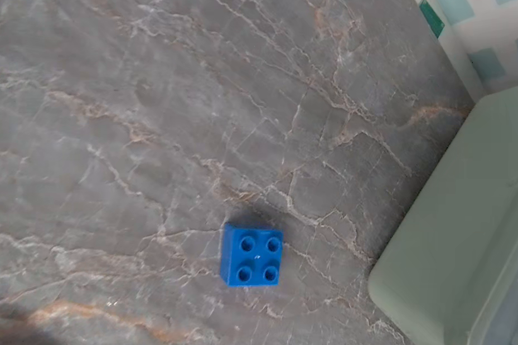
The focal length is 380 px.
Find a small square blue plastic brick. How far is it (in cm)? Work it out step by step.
Pixel: (251, 245)
Opposite edges: (221, 254), (280, 261)
Apparent size = √((280 - 221)² + (261 - 254)²) = 59 px
True size ≈ 3.5 cm
Distance = focal length × true size / apparent size = 380 × 3.5 / 59 = 22.5 cm
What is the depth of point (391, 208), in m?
0.292
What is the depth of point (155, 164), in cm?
21.0
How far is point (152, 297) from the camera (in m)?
0.215
